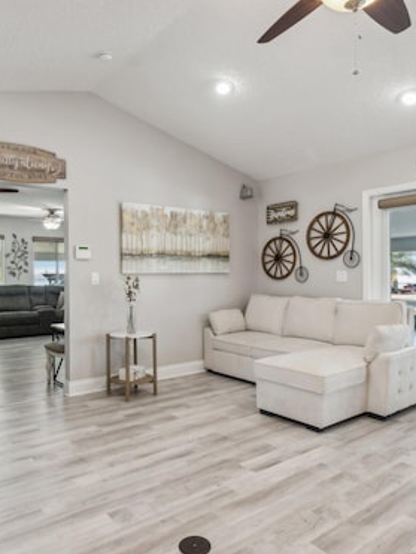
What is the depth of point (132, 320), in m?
4.840
